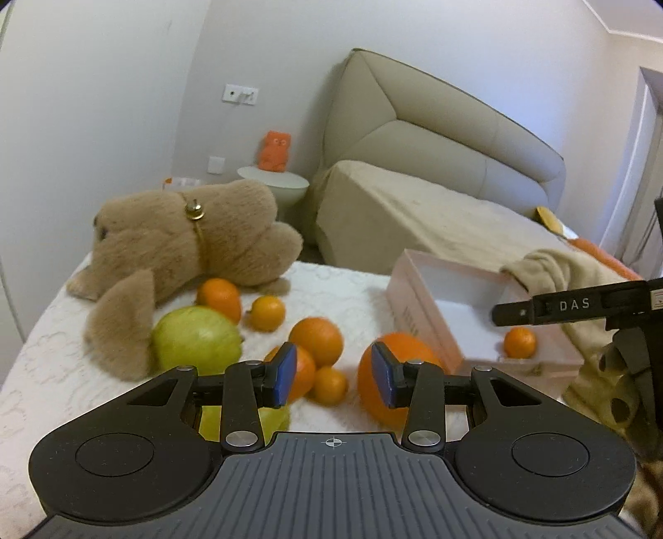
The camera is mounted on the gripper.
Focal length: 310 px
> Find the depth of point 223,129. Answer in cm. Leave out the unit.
137.0
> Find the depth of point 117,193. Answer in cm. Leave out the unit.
78.4
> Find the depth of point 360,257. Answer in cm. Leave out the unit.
99.1
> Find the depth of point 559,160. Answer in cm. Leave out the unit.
165.2
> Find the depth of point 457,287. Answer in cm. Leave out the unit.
43.4
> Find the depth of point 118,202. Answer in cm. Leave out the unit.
22.0
